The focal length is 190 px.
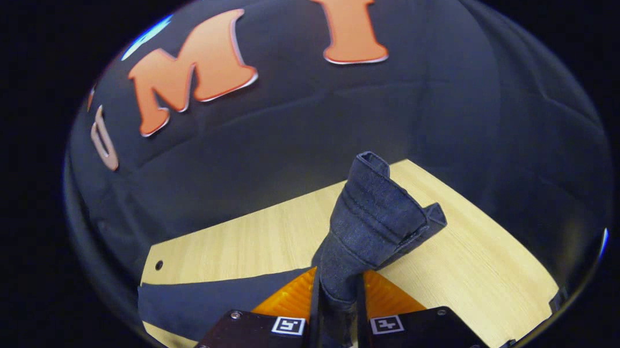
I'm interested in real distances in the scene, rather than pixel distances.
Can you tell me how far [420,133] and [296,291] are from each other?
0.59m

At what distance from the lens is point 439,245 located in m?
0.27

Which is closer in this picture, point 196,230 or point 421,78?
point 421,78

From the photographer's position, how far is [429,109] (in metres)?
0.45

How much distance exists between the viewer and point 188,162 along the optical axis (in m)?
0.42

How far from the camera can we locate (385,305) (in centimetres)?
7.0

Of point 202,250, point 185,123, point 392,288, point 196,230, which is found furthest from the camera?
point 196,230

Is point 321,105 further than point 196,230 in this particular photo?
No

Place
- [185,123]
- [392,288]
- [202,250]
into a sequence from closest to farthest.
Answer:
[392,288] < [185,123] < [202,250]

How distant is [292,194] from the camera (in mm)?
553

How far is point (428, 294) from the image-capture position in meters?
0.20

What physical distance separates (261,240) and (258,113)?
0.34 metres

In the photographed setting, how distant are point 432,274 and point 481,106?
640 mm

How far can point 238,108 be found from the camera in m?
0.37

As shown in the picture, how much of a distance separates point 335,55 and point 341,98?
12.2 centimetres

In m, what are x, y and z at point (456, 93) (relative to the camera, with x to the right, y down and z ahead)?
(0.441, -0.309, 0.400)

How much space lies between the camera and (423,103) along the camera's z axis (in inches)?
17.28

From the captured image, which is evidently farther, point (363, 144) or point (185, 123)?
point (363, 144)

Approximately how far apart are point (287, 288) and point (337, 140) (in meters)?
0.42

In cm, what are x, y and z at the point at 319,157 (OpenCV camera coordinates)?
(2.6, -5.1, 49.5)

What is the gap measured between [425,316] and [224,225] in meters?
0.60

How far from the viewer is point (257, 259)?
38.4 centimetres

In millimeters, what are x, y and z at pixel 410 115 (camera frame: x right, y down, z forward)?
(285, -202, 461)
